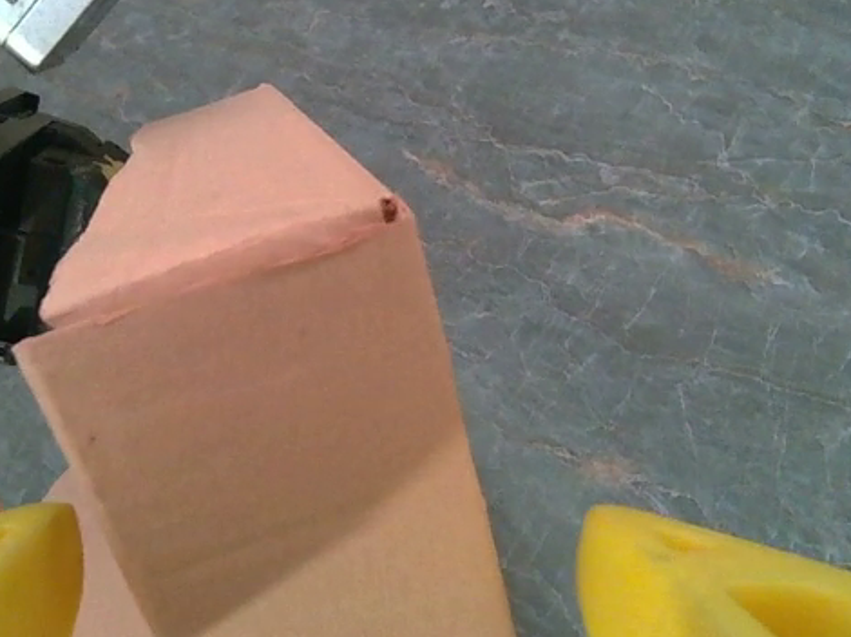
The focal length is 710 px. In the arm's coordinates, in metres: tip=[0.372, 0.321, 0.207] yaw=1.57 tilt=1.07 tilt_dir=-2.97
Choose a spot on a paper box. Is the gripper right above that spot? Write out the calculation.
Paper box: at (270, 424)
Spot straight below the gripper: (332, 538)
Offset right in the image: about 0.002 m
Offset up in the image: about 0.005 m
Image right, in the arm's axes = (cos(yaw), sin(yaw)) = (cos(1.57), sin(1.57)) = (0.001, 1.000)
Image up, in the arm's axes = (-sin(yaw), cos(yaw)) = (-1.000, 0.001)
Move = offset right * image right + offset up * image up = 0.002 * (0.001, 1.000) + 0.005 * (-1.000, 0.001) = (-0.005, 0.002) m
Target = tip + move = (0.372, 0.321) + (-0.005, 0.002) = (0.367, 0.323) m
Distance to move = sqrt((-0.005)^2 + 0.002^2) = 0.005 m
Lined up (within 0.02 m)? 0.005 < 0.02, so yes
